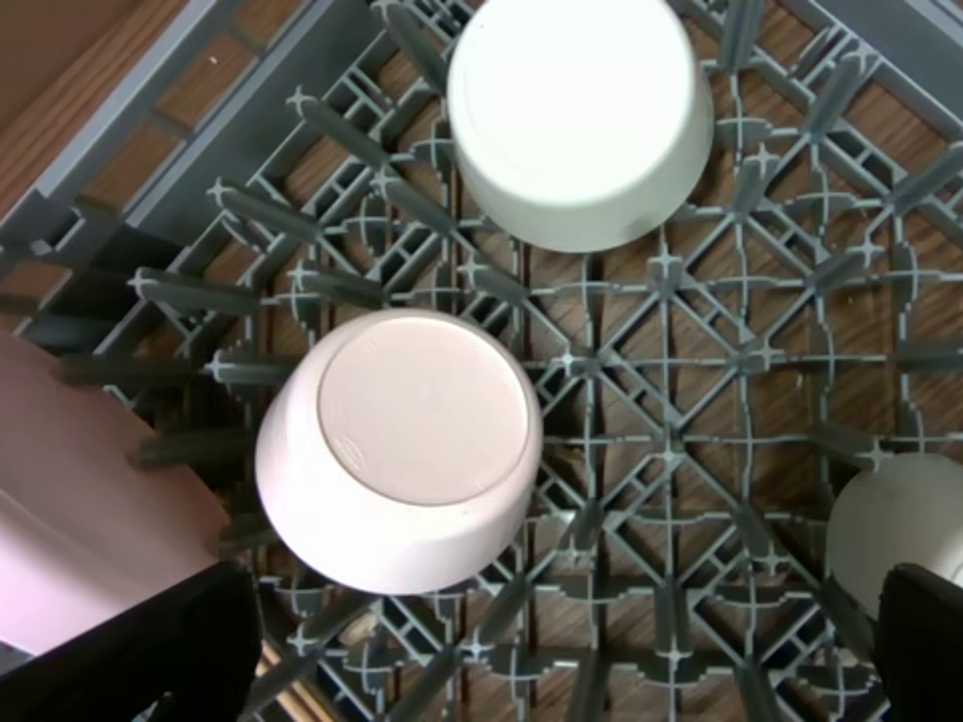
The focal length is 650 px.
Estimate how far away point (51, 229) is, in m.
0.291
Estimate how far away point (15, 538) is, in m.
0.175
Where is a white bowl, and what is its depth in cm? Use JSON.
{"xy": [402, 452], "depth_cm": 24.0}
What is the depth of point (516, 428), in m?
0.262
